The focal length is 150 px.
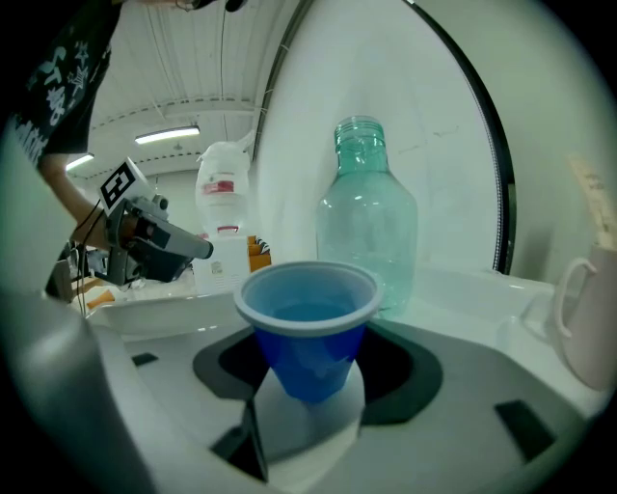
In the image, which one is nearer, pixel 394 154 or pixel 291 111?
pixel 394 154

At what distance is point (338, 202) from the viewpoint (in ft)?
0.549

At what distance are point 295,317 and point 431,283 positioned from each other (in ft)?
0.683

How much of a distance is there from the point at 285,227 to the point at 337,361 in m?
0.977

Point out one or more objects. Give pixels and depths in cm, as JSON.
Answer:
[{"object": "bottle", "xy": [366, 227], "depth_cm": 14.0}, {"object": "cup", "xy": [309, 328], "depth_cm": 4.9}]

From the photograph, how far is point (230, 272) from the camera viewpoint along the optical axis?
65.3 centimetres

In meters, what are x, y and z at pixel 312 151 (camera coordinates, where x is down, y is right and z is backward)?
(-0.373, 0.003, -0.534)

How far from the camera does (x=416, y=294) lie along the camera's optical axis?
0.194 meters

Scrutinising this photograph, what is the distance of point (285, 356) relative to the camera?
2.38 inches

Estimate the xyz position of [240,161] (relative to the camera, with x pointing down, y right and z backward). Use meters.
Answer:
(-0.440, -0.382, -0.672)

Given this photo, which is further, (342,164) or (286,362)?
(342,164)

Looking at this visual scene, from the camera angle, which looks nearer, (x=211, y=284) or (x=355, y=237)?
(x=355, y=237)

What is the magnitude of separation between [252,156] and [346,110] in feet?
13.086

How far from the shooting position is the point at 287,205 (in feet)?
3.049

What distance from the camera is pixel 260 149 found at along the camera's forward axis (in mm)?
2420

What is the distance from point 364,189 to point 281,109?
1436 millimetres

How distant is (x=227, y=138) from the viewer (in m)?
2.570

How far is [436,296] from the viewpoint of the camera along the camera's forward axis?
0.161 meters
